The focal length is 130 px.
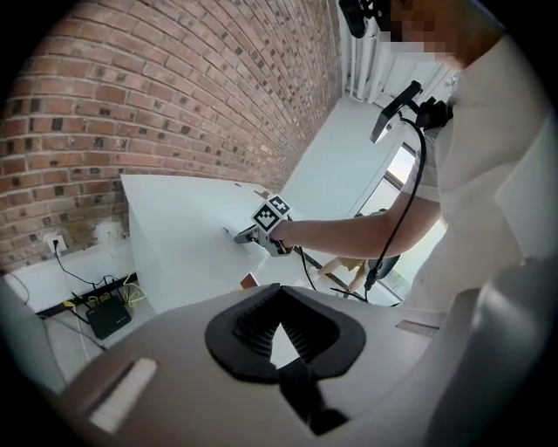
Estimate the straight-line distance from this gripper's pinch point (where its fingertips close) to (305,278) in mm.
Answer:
1842

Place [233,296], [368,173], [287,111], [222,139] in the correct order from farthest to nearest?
[368,173], [287,111], [222,139], [233,296]

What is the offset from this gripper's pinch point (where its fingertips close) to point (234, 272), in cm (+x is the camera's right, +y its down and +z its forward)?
(-12.4, 8.3, 22.1)

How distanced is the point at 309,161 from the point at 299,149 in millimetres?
308

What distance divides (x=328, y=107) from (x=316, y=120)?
33.1cm

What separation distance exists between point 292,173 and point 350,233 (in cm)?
189.7

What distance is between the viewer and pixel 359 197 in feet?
5.60

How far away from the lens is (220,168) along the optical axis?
823mm

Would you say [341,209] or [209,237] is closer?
[209,237]

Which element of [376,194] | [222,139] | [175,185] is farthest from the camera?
[376,194]

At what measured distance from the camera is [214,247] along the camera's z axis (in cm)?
36.4

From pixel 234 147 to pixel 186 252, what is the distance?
2.573ft

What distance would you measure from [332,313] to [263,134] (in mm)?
1160

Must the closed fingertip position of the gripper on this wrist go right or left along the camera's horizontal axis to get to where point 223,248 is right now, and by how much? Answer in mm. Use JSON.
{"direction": "left", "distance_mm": 175}

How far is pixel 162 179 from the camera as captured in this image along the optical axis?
470 millimetres

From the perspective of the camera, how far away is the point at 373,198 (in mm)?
1888

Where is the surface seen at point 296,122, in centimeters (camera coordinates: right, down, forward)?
(18.9, -101.4, 115.5)

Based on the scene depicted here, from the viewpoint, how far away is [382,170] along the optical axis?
1.51m

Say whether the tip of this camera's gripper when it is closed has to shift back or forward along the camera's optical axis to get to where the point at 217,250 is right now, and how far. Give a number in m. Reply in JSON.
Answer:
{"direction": "forward", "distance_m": 0.252}

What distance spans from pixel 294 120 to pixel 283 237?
50.99 inches

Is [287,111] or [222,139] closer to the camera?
[222,139]

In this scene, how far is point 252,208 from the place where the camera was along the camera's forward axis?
0.76 meters

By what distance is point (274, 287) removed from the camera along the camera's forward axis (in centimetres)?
10.0

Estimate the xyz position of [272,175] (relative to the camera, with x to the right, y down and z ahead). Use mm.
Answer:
(-70, -555, 1511)

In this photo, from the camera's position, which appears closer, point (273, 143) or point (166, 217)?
point (166, 217)

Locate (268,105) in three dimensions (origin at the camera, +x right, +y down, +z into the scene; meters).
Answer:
(-0.072, -0.820, 0.746)

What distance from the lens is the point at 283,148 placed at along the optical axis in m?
1.32
